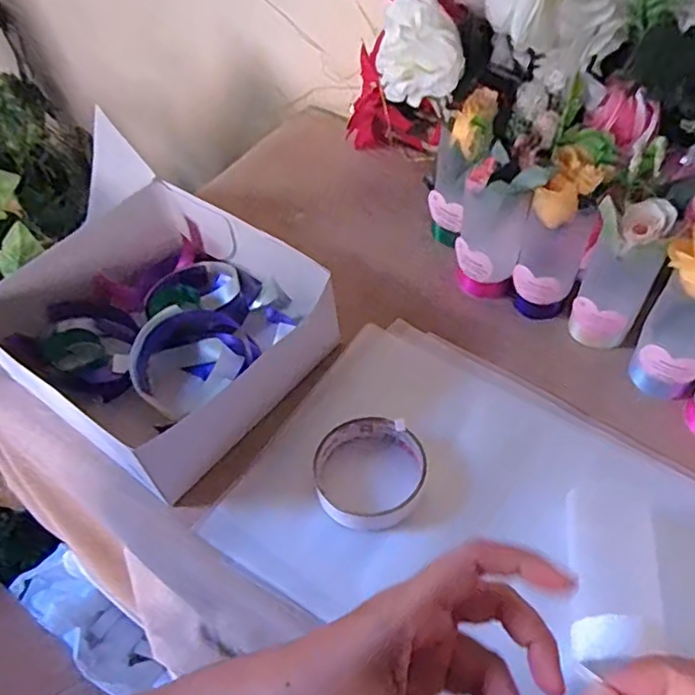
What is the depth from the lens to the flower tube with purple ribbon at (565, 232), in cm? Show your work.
Edges: (580, 147), (534, 319)
Real span across the line of sight: about 14.7 cm
Span in pixels = sqrt((580 - 534)^2 + (319 - 147)^2) = 178 px
Focal length: about 600 px
Distance from the camera = focal length * real span / span in pixels = 600 * 14.7 / 178 = 49.6 cm
